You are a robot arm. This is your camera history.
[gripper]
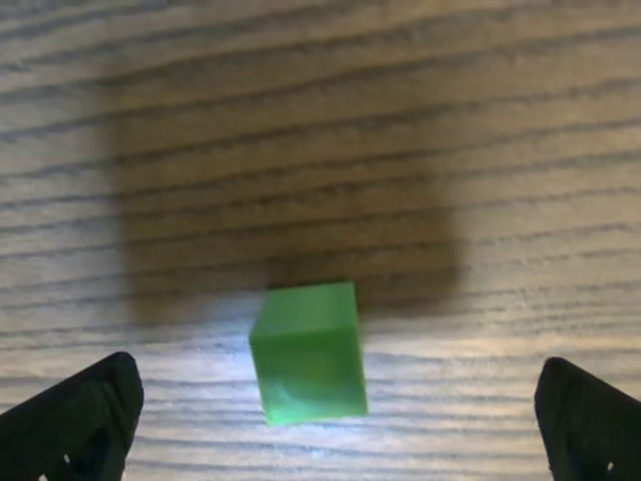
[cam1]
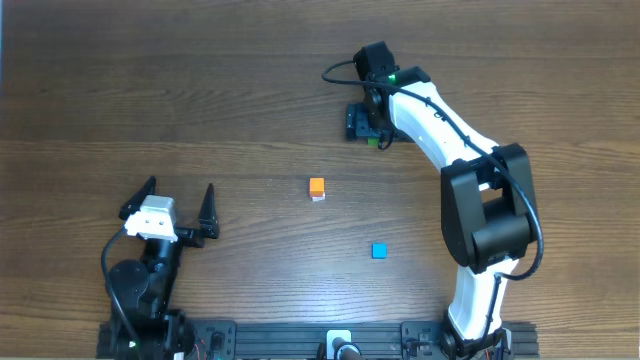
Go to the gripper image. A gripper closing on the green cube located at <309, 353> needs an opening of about 26 mm.
